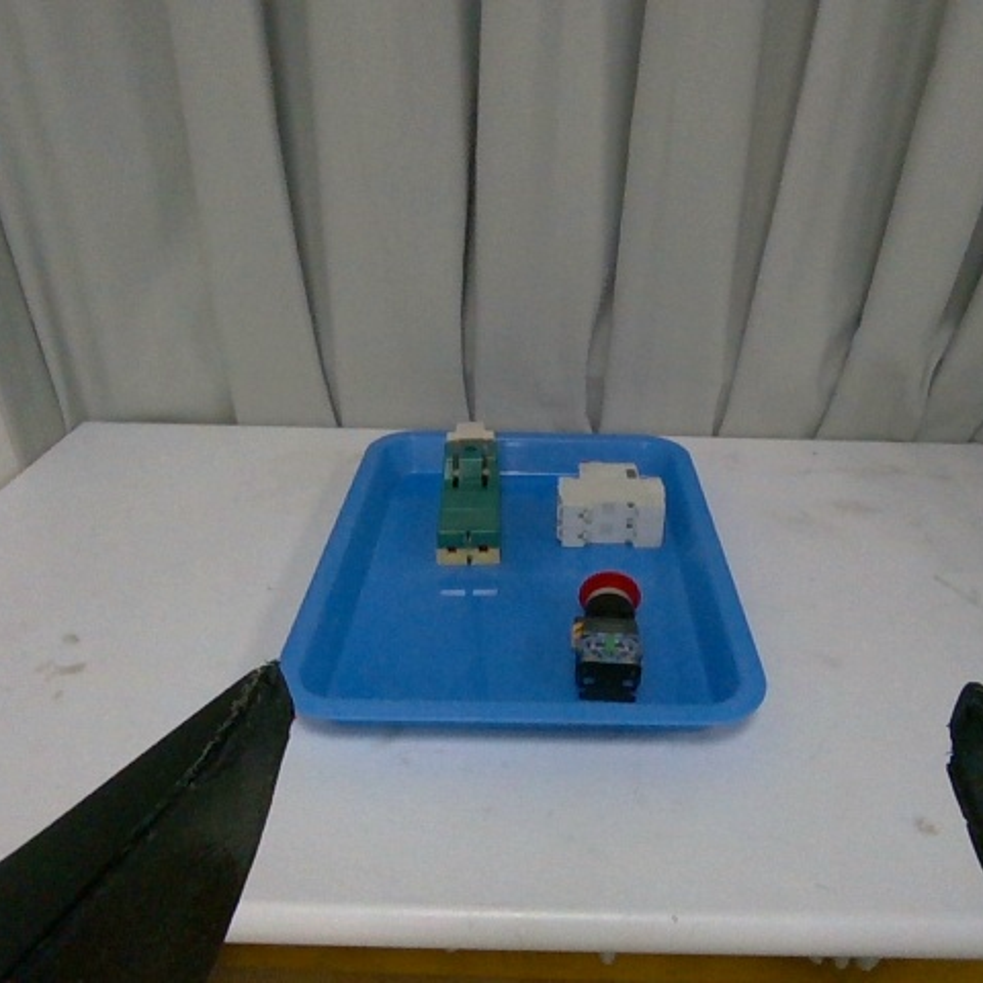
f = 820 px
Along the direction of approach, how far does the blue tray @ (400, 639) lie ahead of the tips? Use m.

0.322 m

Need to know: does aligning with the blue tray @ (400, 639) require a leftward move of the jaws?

yep

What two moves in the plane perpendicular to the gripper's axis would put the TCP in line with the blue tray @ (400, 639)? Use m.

0.091 m left, 0.259 m down

